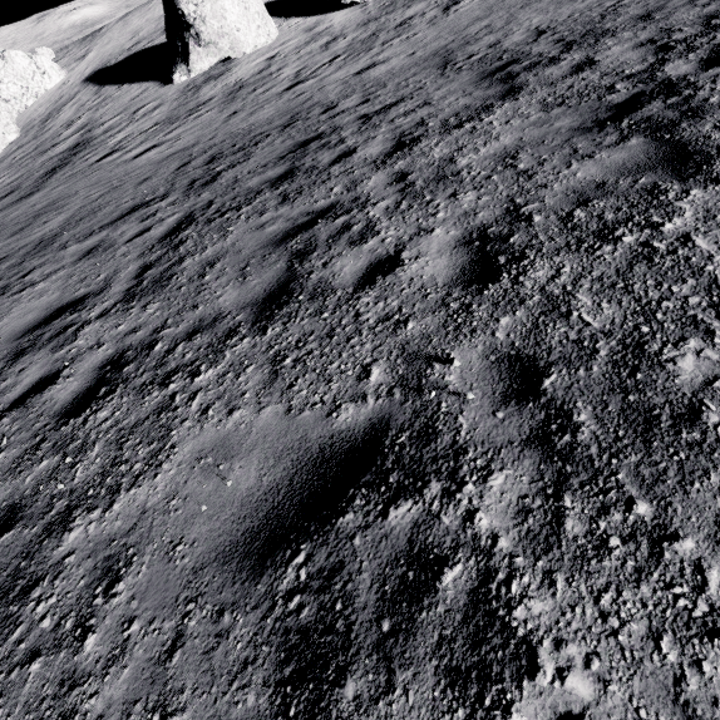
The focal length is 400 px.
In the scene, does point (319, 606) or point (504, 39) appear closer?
point (319, 606)

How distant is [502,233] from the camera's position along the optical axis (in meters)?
3.93

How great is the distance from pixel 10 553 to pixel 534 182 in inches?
229

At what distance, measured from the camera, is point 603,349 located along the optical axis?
2585 mm

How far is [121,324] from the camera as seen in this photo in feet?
16.6

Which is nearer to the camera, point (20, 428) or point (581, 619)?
point (581, 619)

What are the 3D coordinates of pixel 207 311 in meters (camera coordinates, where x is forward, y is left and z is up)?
(4.59, 1.76, 0.55)

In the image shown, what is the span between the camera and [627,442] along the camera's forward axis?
2.11 metres

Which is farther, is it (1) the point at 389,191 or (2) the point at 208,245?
(2) the point at 208,245

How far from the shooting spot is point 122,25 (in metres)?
36.0

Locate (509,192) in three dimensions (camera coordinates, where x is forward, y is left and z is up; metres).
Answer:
(4.48, -1.62, 1.81)

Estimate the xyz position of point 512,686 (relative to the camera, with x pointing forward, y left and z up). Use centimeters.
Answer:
(156, -60, -129)

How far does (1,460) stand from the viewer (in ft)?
12.2

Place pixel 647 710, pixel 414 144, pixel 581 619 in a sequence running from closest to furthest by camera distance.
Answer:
1. pixel 647 710
2. pixel 581 619
3. pixel 414 144

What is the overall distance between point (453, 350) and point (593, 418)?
40.4 inches

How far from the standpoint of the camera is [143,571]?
2.41 m

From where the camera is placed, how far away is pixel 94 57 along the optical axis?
33018mm

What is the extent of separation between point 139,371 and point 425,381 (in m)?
3.03

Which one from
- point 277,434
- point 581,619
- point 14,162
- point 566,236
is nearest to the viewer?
point 581,619

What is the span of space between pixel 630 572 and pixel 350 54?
57.5 feet

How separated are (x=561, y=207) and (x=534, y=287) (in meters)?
1.28

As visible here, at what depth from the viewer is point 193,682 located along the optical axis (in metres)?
1.89

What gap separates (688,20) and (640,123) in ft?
13.9
